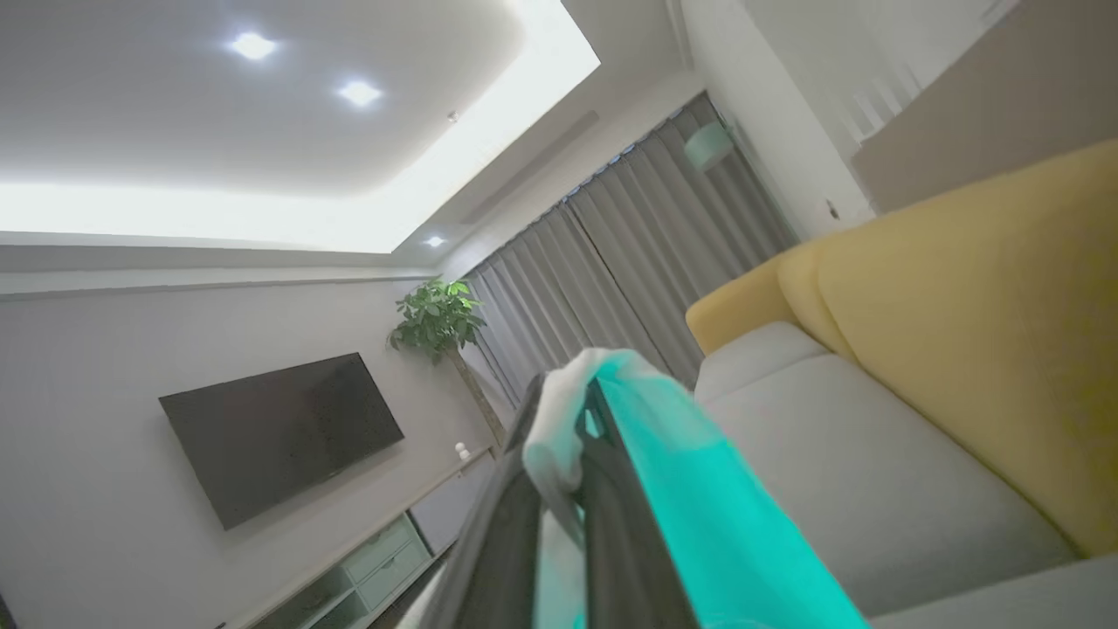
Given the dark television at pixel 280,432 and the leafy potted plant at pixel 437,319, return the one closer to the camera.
The dark television.
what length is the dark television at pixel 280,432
About 1.17 meters.
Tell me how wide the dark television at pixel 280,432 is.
About 0.73 meters.
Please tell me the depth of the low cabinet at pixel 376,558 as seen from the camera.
About 2.26 meters.
